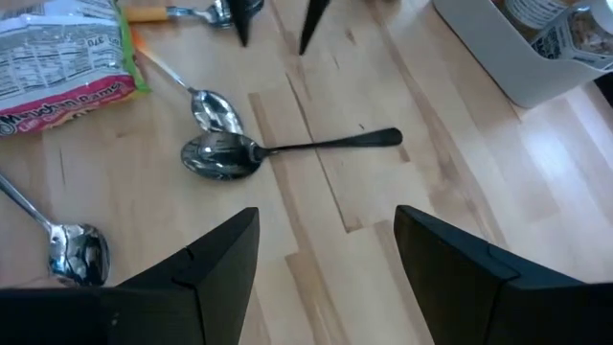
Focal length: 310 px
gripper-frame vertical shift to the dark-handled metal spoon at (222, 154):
Down: 0.8 inches
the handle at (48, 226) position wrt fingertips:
Left: 8.2 inches, down: 2.7 inches, forward: 4.3 inches
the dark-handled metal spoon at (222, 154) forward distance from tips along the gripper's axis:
5.7 inches
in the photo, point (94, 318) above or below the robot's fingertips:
Below
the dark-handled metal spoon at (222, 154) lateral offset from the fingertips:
Left: 3.0 inches
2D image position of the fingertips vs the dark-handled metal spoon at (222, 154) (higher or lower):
Lower
